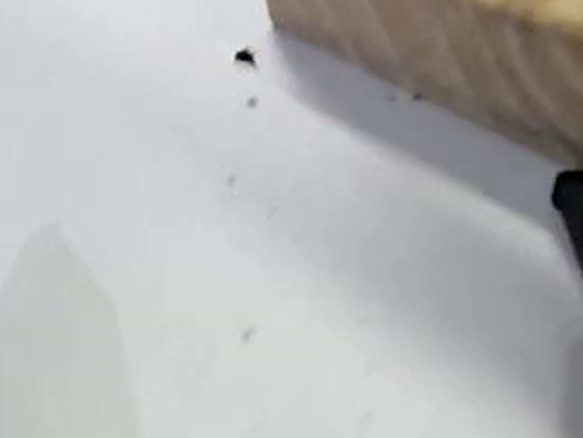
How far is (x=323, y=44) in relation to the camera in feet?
0.42

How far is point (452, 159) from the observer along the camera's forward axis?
0.374 ft

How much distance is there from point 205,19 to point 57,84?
0.120ft

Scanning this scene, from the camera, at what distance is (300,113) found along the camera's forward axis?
12.3 centimetres

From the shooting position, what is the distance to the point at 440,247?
10.6cm

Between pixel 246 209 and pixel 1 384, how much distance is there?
0.05 meters

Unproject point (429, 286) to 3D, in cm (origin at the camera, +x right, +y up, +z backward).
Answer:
(2.1, -1.0, -10.3)

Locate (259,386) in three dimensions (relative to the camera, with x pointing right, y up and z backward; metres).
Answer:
(-0.005, -0.025, -0.097)

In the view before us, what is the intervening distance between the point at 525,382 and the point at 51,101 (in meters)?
0.10

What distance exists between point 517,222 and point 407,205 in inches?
0.66

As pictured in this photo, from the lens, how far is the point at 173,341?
0.10m

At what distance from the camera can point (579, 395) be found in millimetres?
94

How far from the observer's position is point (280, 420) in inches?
3.72

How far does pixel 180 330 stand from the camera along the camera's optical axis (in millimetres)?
102

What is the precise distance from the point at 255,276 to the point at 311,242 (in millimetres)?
11

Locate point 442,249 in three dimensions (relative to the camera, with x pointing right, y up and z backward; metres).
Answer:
(0.024, -0.005, -0.106)

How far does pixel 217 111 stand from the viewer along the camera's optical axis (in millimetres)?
126

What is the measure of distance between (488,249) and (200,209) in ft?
0.16
